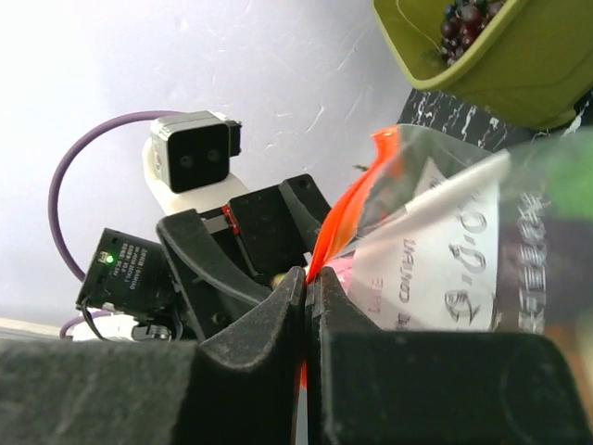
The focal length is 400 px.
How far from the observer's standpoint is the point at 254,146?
0.757 metres

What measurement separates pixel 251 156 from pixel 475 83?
0.464m

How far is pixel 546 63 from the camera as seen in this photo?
0.357m

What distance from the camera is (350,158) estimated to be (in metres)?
0.805

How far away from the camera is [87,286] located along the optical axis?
27.2 centimetres

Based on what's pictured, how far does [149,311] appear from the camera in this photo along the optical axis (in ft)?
0.947

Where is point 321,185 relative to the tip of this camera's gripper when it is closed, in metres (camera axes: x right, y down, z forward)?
(0.047, -0.092, 0.660)

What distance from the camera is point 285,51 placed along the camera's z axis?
28.19 inches

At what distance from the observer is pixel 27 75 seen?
0.647 metres

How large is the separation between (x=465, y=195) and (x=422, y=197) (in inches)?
0.69

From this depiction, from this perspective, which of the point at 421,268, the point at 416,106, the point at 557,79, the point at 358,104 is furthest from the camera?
the point at 358,104

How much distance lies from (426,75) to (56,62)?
55.9 cm

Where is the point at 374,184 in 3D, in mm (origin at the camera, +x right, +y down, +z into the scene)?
(32, -15, 161)

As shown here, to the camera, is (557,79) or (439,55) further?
(439,55)

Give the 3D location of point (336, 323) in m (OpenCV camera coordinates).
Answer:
(0.009, 0.023, 0.089)

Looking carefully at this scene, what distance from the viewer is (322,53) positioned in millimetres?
730

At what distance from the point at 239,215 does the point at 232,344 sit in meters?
0.175

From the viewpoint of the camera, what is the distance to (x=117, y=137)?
0.698 meters

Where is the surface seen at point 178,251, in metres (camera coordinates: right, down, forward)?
(-0.060, 0.015, 0.213)

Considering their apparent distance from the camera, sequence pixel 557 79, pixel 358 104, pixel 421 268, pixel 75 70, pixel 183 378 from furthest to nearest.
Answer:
1. pixel 358 104
2. pixel 75 70
3. pixel 557 79
4. pixel 421 268
5. pixel 183 378

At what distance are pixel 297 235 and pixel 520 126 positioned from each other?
14.99 inches

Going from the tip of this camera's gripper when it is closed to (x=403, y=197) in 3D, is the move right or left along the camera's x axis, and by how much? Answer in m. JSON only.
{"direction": "right", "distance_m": 0.039}

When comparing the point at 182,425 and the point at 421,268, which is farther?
the point at 421,268

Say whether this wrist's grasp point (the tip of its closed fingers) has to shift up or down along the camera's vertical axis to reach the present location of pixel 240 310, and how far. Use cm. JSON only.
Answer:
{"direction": "down", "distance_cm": 2.7}

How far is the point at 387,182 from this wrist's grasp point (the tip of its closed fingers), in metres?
0.051

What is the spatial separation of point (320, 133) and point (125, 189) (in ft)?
1.197

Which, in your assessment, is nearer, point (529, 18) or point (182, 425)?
point (182, 425)
